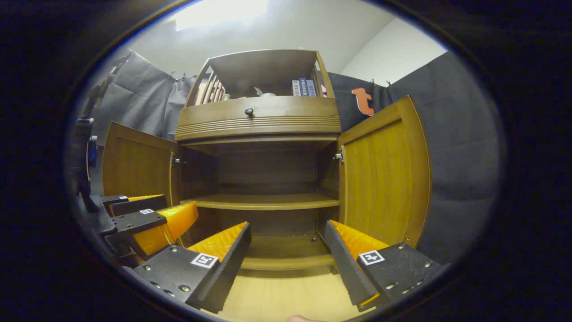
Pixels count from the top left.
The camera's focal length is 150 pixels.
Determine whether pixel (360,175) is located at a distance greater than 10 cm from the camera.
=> Yes
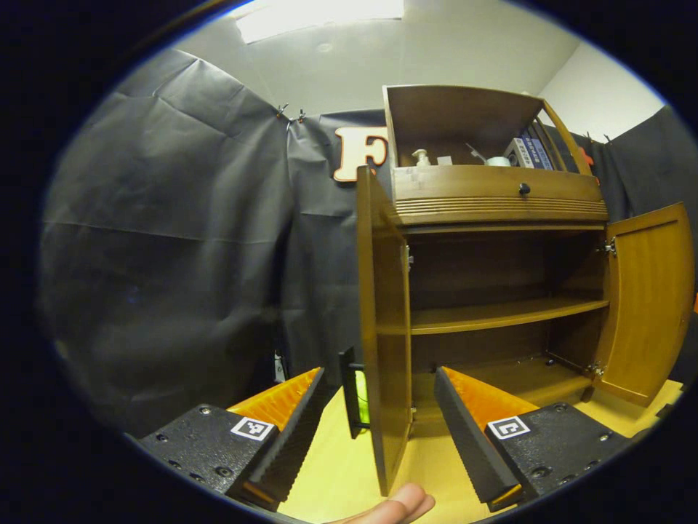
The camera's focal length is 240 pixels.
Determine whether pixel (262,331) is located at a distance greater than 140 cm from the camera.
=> No
